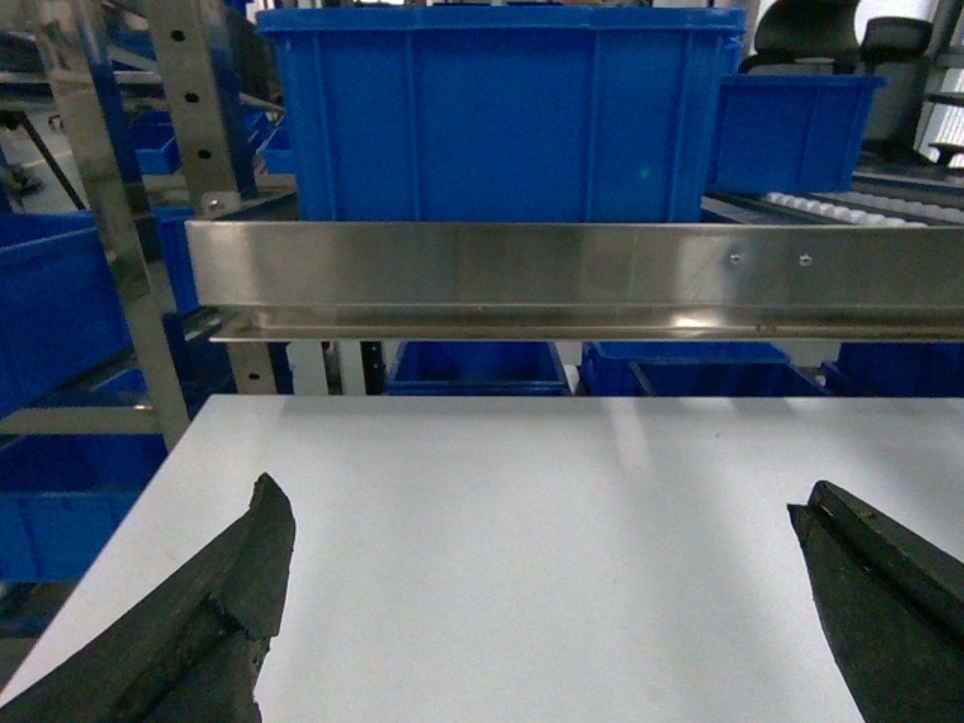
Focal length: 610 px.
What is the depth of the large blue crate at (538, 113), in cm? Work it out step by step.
Real size ≈ 33.0 cm
Edge pixels: (286, 113), (714, 113)
Size in the image = 714 - 286 = 428 px
Distance = focal length * real size / size in the image = 610 * 33.0 / 428 = 47.0 cm
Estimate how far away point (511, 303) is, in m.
0.51
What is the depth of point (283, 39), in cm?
44.3
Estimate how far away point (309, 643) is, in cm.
36.2
